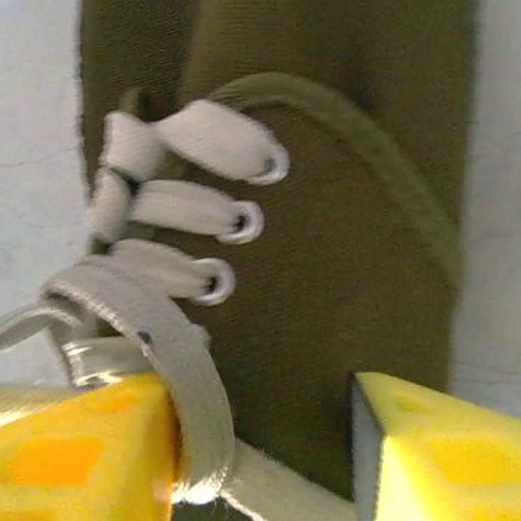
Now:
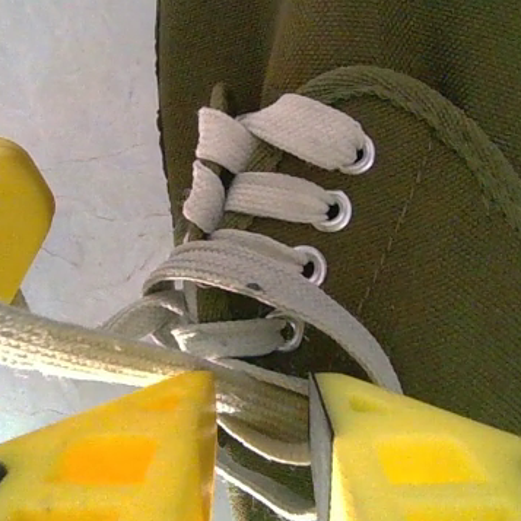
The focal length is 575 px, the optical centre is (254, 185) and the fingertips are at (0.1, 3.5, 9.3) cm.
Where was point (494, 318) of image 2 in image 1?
[404, 334]
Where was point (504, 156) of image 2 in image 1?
[416, 170]
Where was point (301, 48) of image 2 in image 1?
[217, 54]
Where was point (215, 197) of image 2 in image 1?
[119, 206]
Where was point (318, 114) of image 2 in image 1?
[227, 122]
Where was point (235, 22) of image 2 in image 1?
[156, 24]
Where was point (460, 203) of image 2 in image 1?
[371, 217]
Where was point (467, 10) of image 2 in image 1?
[383, 22]
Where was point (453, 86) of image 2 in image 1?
[366, 98]
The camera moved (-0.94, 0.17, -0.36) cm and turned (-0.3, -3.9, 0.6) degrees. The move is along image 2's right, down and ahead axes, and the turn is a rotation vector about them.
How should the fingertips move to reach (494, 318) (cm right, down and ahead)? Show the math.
Match in image 1: (404, 334)
Lens distortion: small
With the camera's turn undone = (404, 334) rotated by (0.3, 3.9, -0.6) degrees = (448, 332)
Shift in x = 448 - 494 = -46 px
Pixels from centre = 448 - 254 = 194 px
Depth = (focal length · move right - pixels from centre · move ahead) / shift = (575 · (-0.94) - 194 · (-0.36)) / (-46) = (-540.5 - (-69.84)) / (-46) = -470.66 / (-46) = 10.2 cm
Right of the camera = (x - centre x) · depth / focal length = (494 - 254) · 10.2 / 575 = 4.3 cm
Down from the camera = (y - centre y) · depth / focal length = (318 - 185) · 10.2 / 575 = 2.4 cm
From the fingertips = (right, down, depth) - fingertips = (4.3, 2.4, 10.2) - (0.1, 3.5, 9.3) = (4.2, -1.1, 0.9) cm
If I closed now, would that point be between the fingertips? maybe
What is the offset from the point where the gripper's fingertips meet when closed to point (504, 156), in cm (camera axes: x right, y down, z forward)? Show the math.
Match in image 1: (416, 170)
Lens distortion: small
With the camera's turn undone = (416, 170) rotated by (0.3, 3.9, -0.6) degrees = (459, 165)
Shift in x = 459 - 504 = -45 px
Pixels from centre = 459 - 254 = 205 px
Depth = (focal length · move right - pixels from centre · move ahead) / shift = (575 · (-0.94) - 205 · (-0.36)) / (-45) = (-540.5 - (-73.8)) / (-45) = -466.7 / (-45) = 10.4 cm
Right of the camera = (x - centre x) · depth / focal length = (504 - 254) · 10.4 / 575 = 4.5 cm
Down from the camera = (y - centre y) · depth / focal length = (156 - 185) · 10.4 / 575 = -0.5 cm
From the fingertips = (right, down, depth) - fingertips = (4.5, -0.5, 10.4) - (0.1, 3.5, 9.3) = (4.4, -4.0, 1.1) cm
If I closed now, would that point be between the fingertips? no
